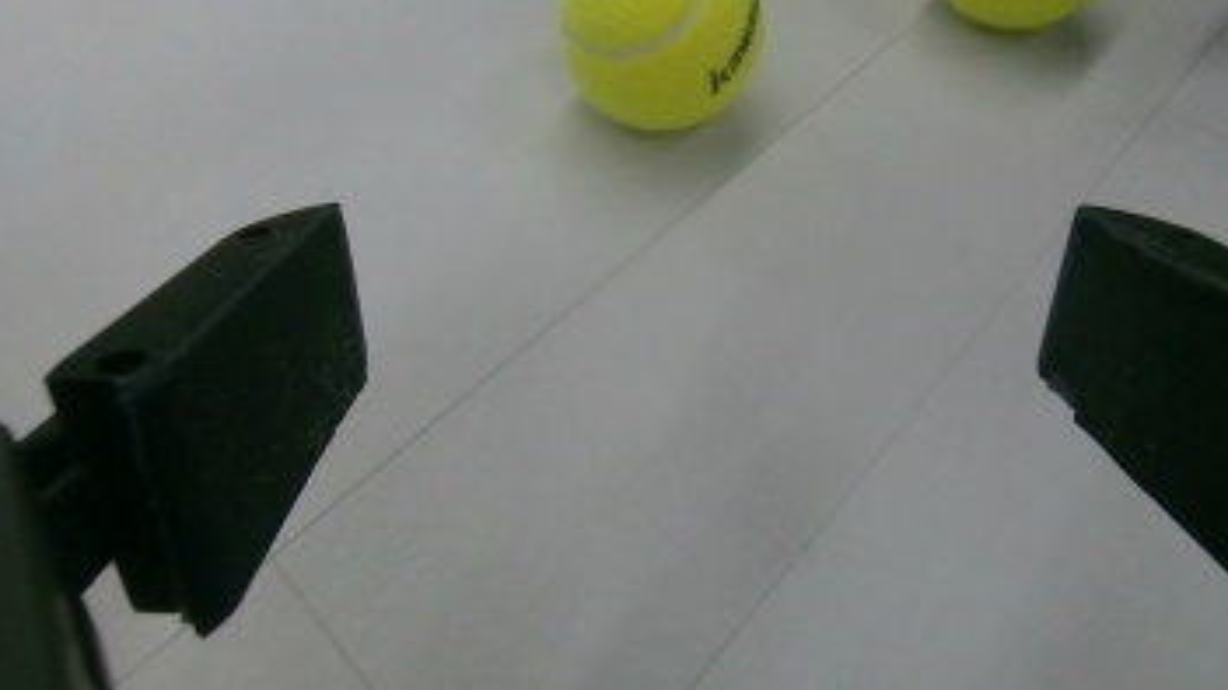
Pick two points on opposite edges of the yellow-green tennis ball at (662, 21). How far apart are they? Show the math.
True size ≈ 6.1 cm
Endpoints: (561, 21), (760, 21)
Size in pixels = 760 − 561 = 199 px
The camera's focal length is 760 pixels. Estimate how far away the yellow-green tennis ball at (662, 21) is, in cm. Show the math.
Depth = focal length × true size ÷ size in pixels = 760 × 6.1 ÷ 199 = 23.3 cm
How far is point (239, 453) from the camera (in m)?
0.071
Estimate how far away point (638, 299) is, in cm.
22.5
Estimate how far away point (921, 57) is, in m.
0.292
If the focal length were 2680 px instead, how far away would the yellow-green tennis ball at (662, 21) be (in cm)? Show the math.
Depth = focal length × true size ÷ size in pixels = 2680 × 6.1 ÷ 199 = 82.2 cm
